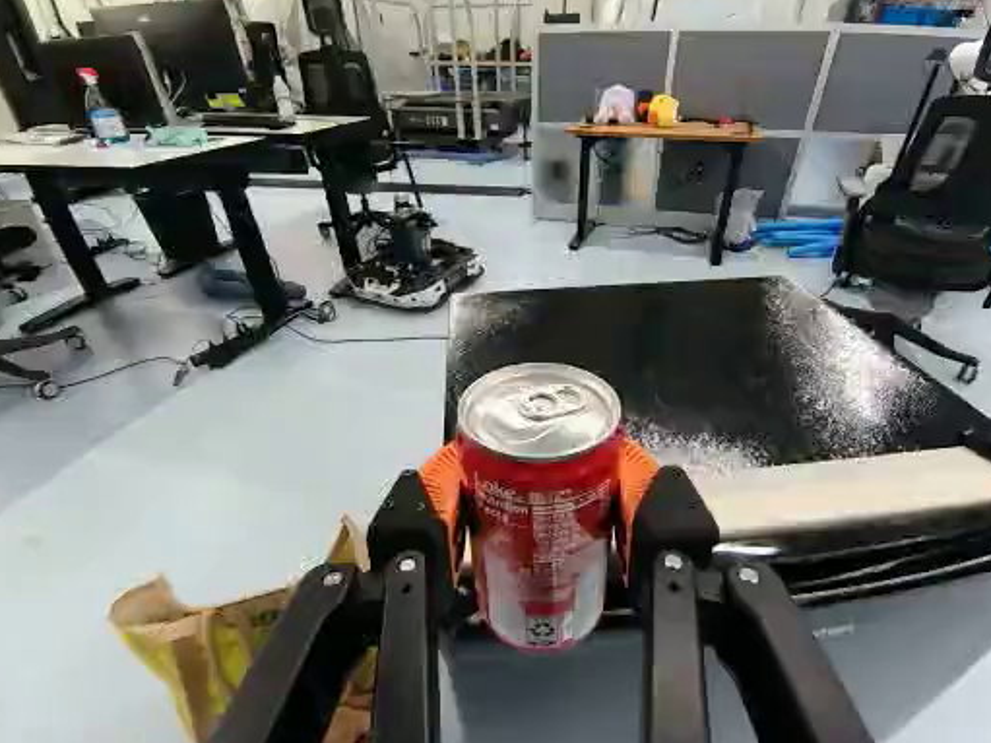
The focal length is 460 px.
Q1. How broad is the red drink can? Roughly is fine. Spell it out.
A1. Five centimetres.

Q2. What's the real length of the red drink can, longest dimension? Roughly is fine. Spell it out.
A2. Twelve centimetres.

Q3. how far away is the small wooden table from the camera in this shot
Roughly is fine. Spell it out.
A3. Two hundred forty-three centimetres.

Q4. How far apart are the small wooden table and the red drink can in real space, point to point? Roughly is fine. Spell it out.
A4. Two hundred seventy-one centimetres.

